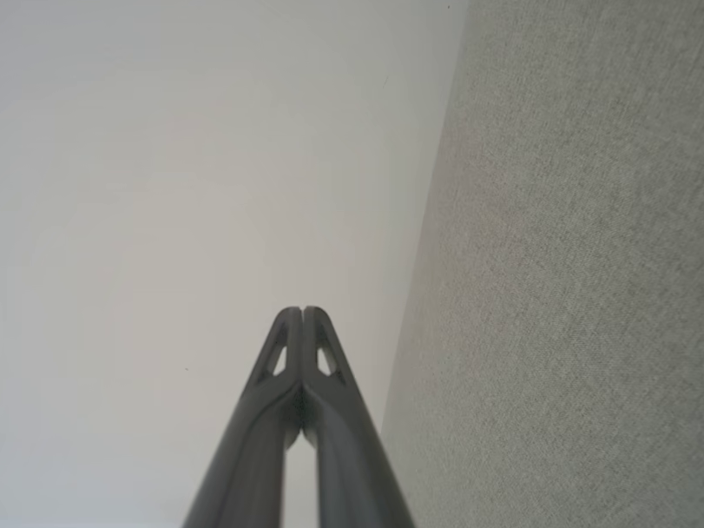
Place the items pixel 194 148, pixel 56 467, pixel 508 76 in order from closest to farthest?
pixel 508 76 → pixel 194 148 → pixel 56 467

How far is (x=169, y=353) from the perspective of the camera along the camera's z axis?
598mm

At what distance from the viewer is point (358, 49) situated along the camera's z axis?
485 millimetres

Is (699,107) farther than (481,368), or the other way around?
(481,368)

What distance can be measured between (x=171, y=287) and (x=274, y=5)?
0.370 metres

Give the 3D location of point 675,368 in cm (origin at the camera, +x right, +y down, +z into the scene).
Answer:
(10.5, 3.4, 15.3)

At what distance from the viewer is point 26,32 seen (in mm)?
394

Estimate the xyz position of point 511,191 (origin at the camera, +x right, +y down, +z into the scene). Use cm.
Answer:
(8.7, -4.0, 24.6)

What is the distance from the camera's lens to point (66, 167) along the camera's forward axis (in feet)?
1.510

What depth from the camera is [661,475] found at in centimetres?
15.9

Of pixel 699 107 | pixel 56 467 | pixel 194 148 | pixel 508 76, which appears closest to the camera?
pixel 699 107

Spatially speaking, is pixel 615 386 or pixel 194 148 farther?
pixel 194 148

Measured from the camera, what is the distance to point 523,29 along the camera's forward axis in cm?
23.8

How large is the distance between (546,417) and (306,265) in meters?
0.401

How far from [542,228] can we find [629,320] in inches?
2.46

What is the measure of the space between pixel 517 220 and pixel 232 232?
388 millimetres

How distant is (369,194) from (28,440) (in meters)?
0.635

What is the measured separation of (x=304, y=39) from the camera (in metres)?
0.469

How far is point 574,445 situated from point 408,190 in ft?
1.344

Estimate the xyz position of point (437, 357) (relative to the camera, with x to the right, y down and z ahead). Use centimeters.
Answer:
(6.8, 7.7, 36.8)

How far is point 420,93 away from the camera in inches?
20.73

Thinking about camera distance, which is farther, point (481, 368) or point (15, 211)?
point (15, 211)

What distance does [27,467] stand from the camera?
0.626 meters
